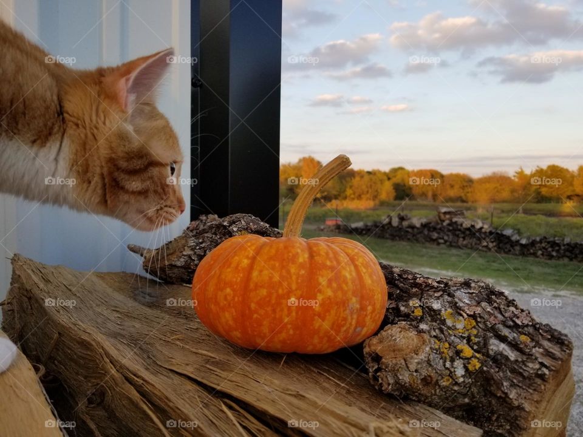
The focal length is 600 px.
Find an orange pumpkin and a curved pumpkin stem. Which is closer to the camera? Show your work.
Orange pumpkin: at (291, 286), depth ~ 29.7 cm
Curved pumpkin stem: at (312, 194), depth ~ 33.5 cm
Depths: 29.7 < 33.5
Answer: orange pumpkin
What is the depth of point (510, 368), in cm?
27.6
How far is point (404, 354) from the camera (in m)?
0.28
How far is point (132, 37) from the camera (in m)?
0.45
